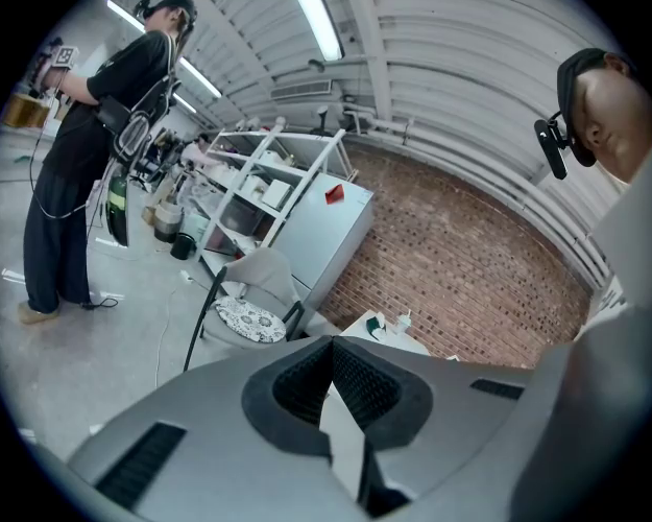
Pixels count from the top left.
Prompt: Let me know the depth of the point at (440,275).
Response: Maybe 141.5 cm.

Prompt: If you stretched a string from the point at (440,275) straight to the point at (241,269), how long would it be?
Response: Roughly 179.0 cm in a straight line.

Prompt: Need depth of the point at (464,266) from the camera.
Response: Roughly 133.2 cm from the viewpoint.

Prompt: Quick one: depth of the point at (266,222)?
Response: Looks like 222.2 cm.

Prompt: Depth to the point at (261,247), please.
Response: 104.3 cm or so.

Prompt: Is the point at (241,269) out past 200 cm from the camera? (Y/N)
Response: N

